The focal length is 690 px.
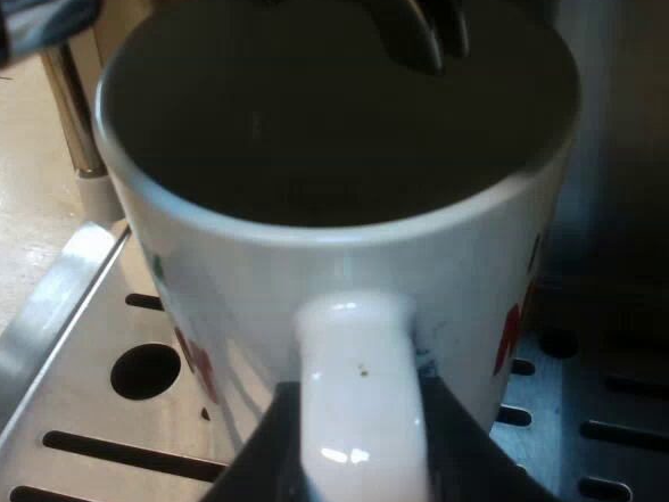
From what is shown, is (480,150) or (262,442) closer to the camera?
(262,442)

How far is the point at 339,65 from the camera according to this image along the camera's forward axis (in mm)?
155

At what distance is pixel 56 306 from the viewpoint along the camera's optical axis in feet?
0.735

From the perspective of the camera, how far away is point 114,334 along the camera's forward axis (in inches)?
8.34

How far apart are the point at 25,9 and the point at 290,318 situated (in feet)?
0.190

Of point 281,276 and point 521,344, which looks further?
point 521,344

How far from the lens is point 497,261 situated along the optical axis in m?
0.114

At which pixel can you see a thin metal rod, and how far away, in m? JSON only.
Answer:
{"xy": [71, 121], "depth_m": 0.185}

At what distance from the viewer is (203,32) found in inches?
5.56

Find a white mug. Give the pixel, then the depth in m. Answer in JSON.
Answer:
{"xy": [321, 268], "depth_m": 0.102}

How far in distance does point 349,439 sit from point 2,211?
230 mm

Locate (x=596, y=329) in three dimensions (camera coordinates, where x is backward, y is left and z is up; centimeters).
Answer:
(-20.4, -7.7, -2.3)

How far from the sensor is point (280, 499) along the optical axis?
0.254 ft

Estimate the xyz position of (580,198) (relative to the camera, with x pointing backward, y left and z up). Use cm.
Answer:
(-17.9, -6.4, 1.3)

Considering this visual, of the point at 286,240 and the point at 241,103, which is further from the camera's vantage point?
the point at 241,103

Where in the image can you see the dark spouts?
[423,29]

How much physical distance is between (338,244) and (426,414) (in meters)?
0.027

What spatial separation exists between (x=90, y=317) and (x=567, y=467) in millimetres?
145

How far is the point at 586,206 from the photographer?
0.593ft

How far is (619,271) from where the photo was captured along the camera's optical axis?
20.0 centimetres
